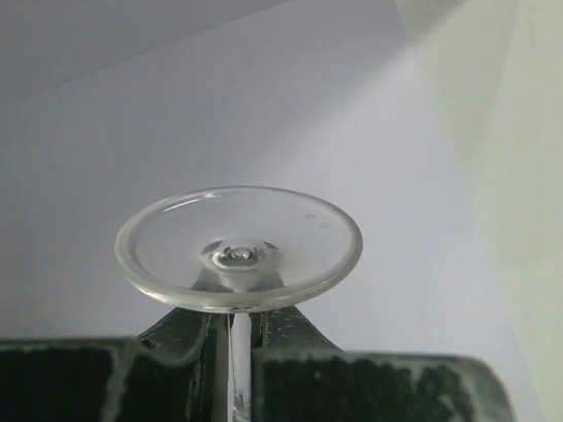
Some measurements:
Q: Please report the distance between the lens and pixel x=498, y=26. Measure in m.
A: Its depth is about 0.791 metres.
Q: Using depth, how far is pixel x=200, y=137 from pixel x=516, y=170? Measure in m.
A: approx 0.584 metres
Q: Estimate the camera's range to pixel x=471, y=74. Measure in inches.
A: Somewhere near 30.7 inches.
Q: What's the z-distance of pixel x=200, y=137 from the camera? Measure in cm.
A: It's 68.5 centimetres away.
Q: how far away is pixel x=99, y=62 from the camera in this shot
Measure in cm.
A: Looks like 68.0 centimetres.
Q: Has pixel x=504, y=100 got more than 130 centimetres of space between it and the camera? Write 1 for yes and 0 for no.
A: 0
